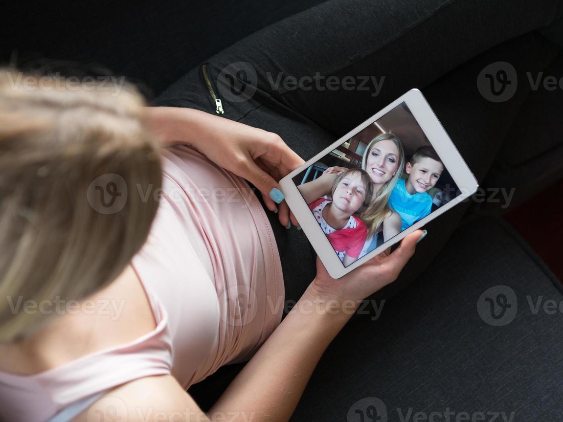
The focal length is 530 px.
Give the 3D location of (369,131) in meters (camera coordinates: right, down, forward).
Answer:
(0.15, -0.13, 0.88)

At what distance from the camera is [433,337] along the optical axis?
1.00 metres

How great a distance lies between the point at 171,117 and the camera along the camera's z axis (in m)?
0.89

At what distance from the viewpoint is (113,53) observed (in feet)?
3.69

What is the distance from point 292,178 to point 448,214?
323mm

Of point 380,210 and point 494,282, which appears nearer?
point 380,210

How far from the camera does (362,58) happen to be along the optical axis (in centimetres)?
96

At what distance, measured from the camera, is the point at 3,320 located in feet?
1.63

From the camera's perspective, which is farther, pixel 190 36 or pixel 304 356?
pixel 190 36

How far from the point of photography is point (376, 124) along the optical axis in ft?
2.86

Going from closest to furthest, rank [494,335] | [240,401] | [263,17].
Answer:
[240,401]
[494,335]
[263,17]

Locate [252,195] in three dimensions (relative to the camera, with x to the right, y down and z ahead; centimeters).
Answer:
(-5, -3, 92)

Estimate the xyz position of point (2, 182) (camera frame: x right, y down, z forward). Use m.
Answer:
(-0.24, -0.02, 0.45)

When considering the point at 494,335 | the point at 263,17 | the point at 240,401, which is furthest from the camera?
the point at 263,17

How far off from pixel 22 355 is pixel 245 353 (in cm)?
43

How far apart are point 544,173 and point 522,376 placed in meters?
0.48

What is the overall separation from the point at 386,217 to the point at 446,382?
35cm

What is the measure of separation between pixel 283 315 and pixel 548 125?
0.72 m

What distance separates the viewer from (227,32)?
3.87 feet

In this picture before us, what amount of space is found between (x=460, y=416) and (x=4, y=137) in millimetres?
858

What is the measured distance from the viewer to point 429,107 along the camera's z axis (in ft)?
2.72

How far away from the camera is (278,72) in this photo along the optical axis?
3.12ft

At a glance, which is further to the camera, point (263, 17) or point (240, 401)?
point (263, 17)
